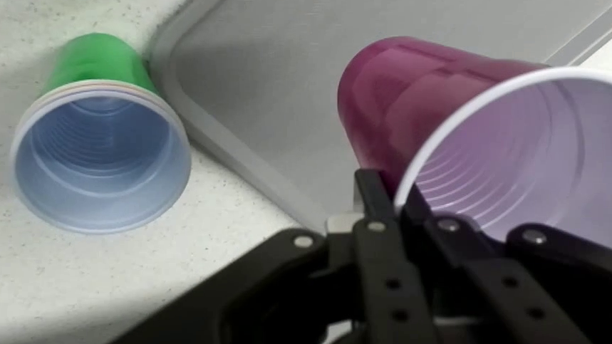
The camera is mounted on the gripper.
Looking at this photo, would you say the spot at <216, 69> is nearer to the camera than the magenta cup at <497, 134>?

No.

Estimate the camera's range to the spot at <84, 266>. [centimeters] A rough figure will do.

49cm.

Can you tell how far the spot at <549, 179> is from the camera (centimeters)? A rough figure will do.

19cm.

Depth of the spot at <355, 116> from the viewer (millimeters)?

201mm.

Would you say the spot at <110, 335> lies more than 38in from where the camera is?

No.

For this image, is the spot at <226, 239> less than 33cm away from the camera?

No.

